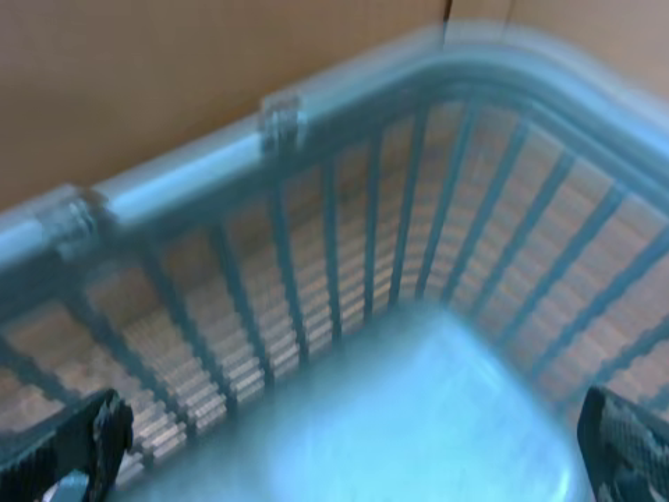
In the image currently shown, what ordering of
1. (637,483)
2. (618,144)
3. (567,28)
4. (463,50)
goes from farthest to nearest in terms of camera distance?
(567,28), (463,50), (618,144), (637,483)

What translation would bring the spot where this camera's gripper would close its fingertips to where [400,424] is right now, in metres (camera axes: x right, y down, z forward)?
(0.053, 0.114, 0.287)

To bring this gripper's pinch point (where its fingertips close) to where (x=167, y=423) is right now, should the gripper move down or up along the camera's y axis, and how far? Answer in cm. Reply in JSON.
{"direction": "down", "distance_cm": 9.3}

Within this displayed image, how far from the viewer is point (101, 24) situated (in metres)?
0.29

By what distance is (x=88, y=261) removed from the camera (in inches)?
8.13

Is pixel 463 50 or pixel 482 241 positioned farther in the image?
pixel 482 241

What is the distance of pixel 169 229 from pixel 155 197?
0.02 m

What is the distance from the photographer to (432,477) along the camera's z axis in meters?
0.36

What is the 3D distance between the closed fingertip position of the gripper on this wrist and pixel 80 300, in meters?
0.17

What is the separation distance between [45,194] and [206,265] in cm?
17.9

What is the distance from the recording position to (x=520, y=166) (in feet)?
0.97

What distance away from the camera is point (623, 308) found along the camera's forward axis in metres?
0.28

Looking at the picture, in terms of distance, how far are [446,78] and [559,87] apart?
0.211 ft

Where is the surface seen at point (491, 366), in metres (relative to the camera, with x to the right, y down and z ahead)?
(0.145, 0.106, 0.410)

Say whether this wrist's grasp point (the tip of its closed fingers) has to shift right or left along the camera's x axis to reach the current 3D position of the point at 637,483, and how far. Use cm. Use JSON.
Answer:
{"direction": "right", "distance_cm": 5.1}

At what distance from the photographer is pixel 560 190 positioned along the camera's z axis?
281 mm

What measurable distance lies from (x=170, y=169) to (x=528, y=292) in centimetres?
27.2

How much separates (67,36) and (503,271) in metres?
0.35

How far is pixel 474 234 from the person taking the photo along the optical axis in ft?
1.19

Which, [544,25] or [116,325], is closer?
[116,325]

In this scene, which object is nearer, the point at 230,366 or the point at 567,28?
the point at 230,366

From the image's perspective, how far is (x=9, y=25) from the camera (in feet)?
0.88

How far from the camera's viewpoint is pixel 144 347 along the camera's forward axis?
26.8 centimetres

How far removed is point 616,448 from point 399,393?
1.085 ft

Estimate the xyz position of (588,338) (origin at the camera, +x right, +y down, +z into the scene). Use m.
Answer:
(0.185, 0.063, 0.318)

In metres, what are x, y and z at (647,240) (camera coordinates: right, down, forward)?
(0.180, -0.006, 0.250)

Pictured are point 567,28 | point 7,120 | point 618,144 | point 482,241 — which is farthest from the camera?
point 567,28
